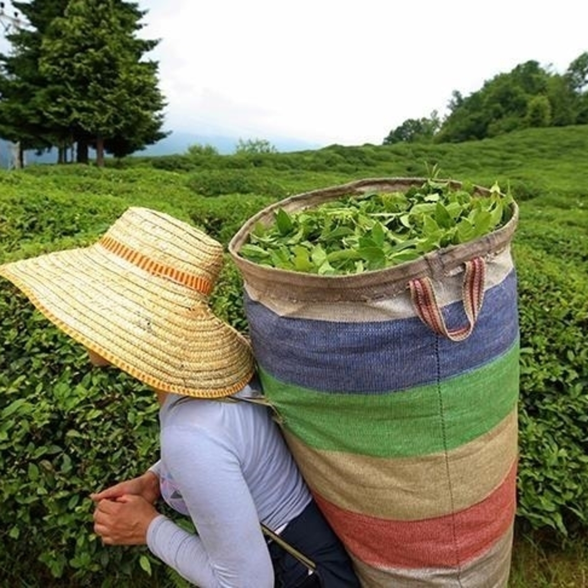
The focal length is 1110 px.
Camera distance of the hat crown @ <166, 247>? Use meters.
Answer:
Around 1.73 metres.
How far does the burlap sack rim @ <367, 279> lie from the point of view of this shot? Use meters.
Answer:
Around 1.51 metres.
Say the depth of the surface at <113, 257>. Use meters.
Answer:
Around 1.75 metres.
